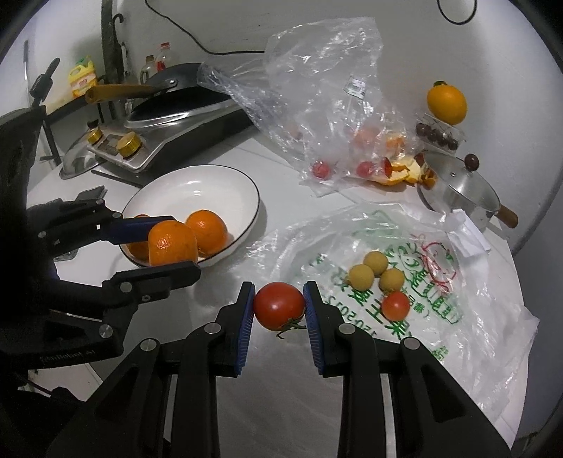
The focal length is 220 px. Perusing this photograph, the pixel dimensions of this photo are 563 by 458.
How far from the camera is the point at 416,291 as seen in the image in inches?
7.64

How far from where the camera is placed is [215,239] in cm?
19.3

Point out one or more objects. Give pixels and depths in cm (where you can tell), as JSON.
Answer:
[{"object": "small tomato", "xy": [396, 305], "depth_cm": 16.3}, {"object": "printed bag", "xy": [457, 317]}]

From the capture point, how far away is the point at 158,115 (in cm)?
31.5

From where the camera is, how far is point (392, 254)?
0.743ft

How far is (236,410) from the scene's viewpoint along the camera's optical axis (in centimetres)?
11.9

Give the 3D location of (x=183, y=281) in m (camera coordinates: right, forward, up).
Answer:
(-0.059, 0.124, -0.032)

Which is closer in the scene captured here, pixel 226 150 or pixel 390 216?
pixel 390 216

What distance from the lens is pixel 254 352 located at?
155 millimetres

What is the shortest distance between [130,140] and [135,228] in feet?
0.642

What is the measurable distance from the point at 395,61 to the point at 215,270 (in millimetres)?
593

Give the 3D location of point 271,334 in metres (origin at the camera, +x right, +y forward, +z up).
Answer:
(-0.005, 0.167, -0.087)

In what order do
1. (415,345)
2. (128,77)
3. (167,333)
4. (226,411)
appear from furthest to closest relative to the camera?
(128,77), (167,333), (226,411), (415,345)

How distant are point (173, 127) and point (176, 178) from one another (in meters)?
0.093

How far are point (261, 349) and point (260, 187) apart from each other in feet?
0.721

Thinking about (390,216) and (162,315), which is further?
(390,216)

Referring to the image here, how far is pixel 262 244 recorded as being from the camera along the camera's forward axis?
22.3cm

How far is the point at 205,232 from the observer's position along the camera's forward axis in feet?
0.621
